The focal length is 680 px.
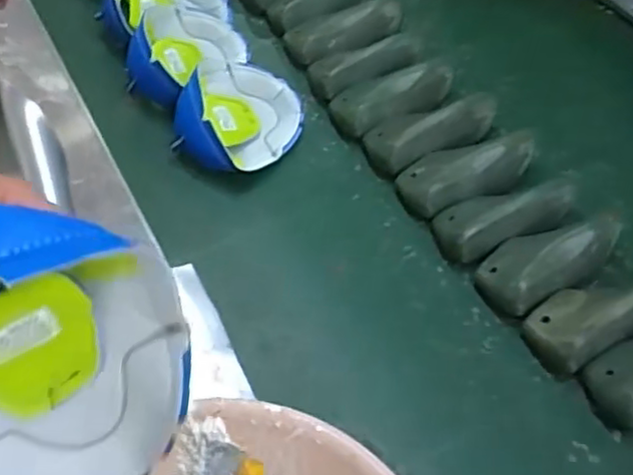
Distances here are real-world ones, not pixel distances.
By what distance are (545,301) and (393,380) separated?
18.1 centimetres

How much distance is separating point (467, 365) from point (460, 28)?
0.60m

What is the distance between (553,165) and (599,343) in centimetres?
30.1

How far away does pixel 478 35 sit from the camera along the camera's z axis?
106.5cm

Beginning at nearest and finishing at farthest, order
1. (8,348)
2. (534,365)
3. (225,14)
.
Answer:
(8,348) → (534,365) → (225,14)

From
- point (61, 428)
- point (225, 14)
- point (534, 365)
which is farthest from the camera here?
point (225, 14)

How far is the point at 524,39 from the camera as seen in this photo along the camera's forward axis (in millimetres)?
1066

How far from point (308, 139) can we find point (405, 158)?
0.14 m

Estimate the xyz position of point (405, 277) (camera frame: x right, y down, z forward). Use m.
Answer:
(0.099, 0.044, 0.759)

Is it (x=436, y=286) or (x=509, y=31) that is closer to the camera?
(x=436, y=286)

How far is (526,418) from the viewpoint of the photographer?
2.142ft

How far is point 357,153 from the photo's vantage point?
0.87 m

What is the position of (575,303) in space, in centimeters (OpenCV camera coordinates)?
(26.8, 6.8, 70.0)

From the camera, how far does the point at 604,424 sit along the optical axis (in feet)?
2.14

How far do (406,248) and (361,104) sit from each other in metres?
0.21

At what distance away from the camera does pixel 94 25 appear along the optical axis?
39.02 inches

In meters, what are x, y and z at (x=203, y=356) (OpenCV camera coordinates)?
(-0.107, 0.113, 0.645)

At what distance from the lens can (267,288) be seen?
2.476 ft

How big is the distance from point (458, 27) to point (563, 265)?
19.63 inches

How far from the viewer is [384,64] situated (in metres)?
0.91

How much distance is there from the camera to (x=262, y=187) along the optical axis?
83.2cm

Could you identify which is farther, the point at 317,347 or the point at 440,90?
the point at 440,90

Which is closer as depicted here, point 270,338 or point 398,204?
point 270,338
